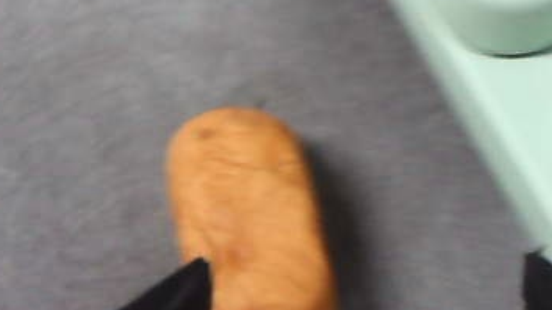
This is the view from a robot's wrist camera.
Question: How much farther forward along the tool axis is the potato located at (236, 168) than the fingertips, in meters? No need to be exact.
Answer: The potato located at (236, 168) is 0.10 m ahead.

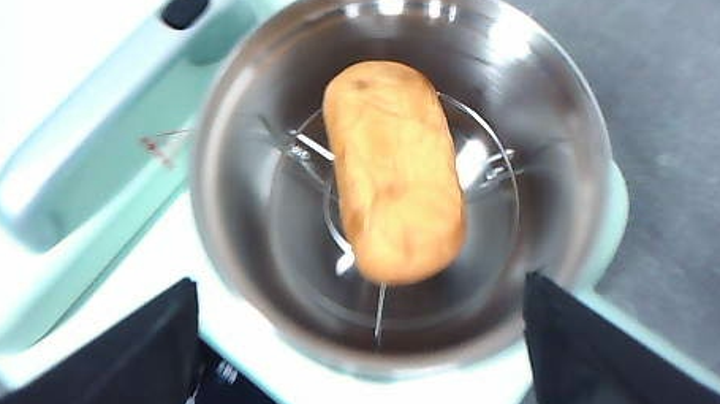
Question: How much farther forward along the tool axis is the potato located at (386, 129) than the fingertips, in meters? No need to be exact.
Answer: The potato located at (386, 129) is 0.15 m ahead.

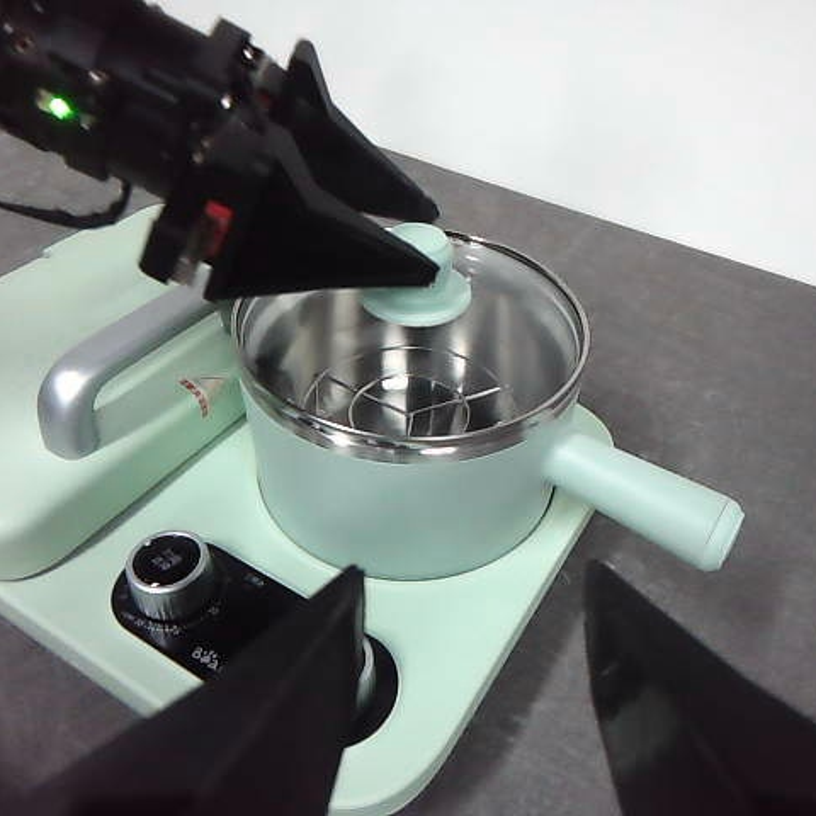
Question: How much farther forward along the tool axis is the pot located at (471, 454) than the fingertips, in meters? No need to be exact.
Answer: The pot located at (471, 454) is 0.17 m ahead.

